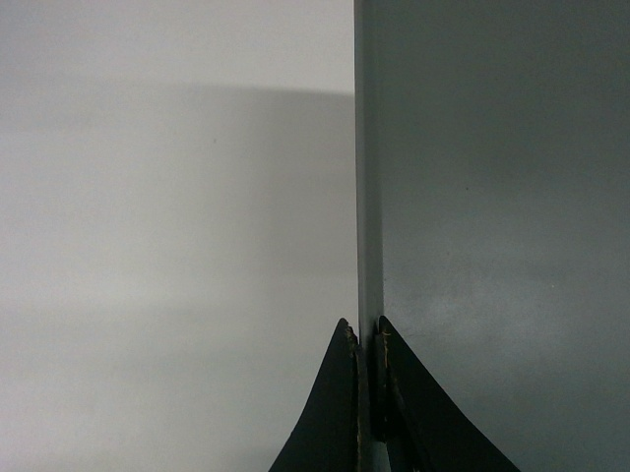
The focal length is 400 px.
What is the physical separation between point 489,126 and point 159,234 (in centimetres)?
19.6

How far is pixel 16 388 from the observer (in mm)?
214

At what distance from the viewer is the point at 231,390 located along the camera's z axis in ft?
0.73

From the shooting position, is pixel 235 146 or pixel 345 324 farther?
pixel 235 146

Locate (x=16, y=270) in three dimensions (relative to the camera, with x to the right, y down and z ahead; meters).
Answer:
(-0.177, 0.016, 0.226)

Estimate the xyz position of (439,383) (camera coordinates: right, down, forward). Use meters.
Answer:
(0.030, 0.036, 0.102)

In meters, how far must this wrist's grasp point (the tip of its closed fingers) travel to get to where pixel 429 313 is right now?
0.02

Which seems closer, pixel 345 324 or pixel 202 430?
pixel 345 324

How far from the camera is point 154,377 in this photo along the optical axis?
0.22 m

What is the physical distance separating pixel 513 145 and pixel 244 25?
0.857 feet

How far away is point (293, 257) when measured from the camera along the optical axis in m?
0.25

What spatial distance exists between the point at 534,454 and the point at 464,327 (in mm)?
35

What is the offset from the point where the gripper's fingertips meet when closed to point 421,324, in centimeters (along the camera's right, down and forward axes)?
(1.7, -0.1, 0.5)

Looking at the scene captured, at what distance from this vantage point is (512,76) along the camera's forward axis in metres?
0.13

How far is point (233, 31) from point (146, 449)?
0.29m

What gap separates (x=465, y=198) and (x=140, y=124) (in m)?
0.23

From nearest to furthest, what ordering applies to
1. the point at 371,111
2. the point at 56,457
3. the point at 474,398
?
the point at 474,398 < the point at 371,111 < the point at 56,457

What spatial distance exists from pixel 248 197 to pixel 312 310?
0.275ft

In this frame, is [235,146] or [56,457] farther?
[235,146]

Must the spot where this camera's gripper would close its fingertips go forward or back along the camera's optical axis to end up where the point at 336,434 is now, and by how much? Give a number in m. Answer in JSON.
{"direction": "back", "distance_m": 0.036}

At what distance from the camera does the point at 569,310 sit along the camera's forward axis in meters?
0.11

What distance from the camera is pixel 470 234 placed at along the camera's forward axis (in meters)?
0.11

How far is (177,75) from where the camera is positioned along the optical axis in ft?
0.93

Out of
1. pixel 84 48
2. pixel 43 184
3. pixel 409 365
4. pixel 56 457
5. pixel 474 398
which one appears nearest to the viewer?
pixel 409 365

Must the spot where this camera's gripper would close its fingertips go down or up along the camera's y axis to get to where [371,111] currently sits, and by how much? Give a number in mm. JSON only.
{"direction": "up", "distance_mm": 65}

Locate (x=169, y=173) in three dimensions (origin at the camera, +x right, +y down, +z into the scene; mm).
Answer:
(-101, -46, 257)

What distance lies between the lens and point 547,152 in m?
0.12
